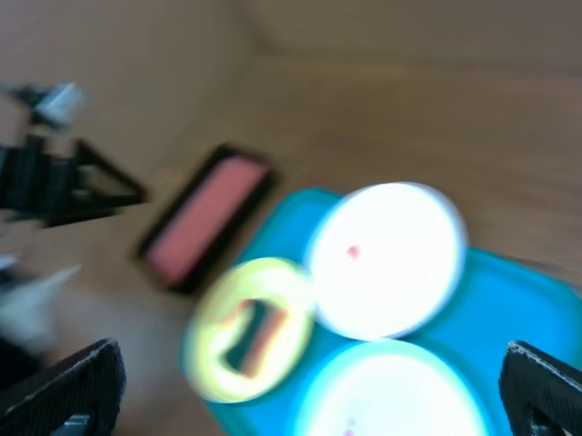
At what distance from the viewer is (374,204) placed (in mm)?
479

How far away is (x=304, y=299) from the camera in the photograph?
0.483 metres

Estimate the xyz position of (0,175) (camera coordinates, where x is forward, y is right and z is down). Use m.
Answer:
(0.331, -0.237, -0.035)

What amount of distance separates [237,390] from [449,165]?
0.376 m

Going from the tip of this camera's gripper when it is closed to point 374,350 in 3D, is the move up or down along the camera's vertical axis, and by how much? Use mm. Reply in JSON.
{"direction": "down", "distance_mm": 101}

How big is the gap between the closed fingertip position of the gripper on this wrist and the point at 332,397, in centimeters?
34.2

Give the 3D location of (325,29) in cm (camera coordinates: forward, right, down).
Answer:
(76.1, 6.8, -36.8)

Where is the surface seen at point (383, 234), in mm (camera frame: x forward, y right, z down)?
(466, 112, 20)

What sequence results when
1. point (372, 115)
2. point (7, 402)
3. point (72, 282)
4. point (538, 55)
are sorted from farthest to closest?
point (72, 282) → point (372, 115) → point (538, 55) → point (7, 402)

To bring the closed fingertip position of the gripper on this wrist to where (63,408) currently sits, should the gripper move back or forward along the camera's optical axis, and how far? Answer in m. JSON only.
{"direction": "back", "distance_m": 0.019}

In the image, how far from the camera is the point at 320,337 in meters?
0.452

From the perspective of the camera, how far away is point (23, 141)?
351mm

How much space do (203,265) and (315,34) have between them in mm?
519

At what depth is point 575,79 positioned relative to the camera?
45.3 cm

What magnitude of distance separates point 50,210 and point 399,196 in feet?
1.145

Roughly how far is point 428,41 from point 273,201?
1.145 feet

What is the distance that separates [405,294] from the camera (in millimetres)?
413

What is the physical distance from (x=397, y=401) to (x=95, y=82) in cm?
83.4

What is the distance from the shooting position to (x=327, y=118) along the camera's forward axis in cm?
68.5

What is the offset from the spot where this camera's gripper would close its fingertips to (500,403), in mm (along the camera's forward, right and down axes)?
(224, 171, 122)

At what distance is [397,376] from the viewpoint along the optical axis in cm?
37.6

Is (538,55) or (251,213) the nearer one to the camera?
(538,55)

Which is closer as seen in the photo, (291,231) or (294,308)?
(294,308)

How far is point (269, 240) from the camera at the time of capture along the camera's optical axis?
0.587 metres

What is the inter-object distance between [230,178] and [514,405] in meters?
0.677

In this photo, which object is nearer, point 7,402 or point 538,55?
point 7,402

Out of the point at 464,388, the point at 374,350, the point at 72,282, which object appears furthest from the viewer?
the point at 72,282
